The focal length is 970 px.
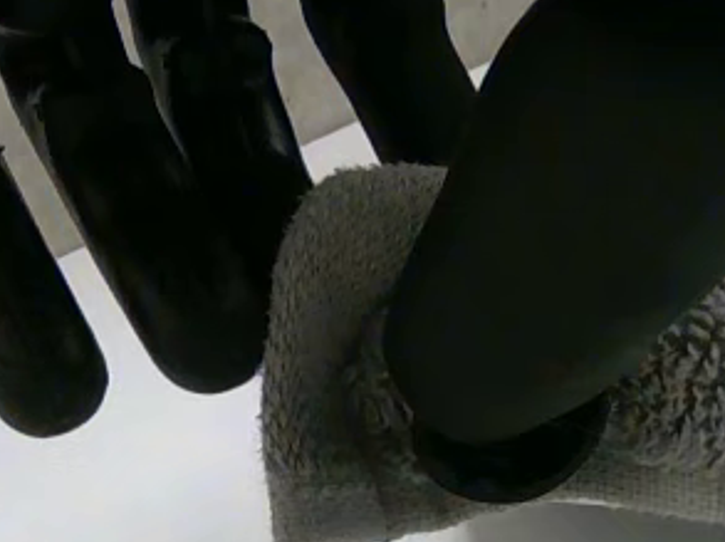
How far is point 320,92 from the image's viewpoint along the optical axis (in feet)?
2.28

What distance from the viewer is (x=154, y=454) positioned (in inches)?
16.22

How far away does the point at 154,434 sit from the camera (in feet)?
1.40

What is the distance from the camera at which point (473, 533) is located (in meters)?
0.31

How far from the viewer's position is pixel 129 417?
44.6cm

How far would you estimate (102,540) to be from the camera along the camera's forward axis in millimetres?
370

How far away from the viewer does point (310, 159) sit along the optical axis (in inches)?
26.66

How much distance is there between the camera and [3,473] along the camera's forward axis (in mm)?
441
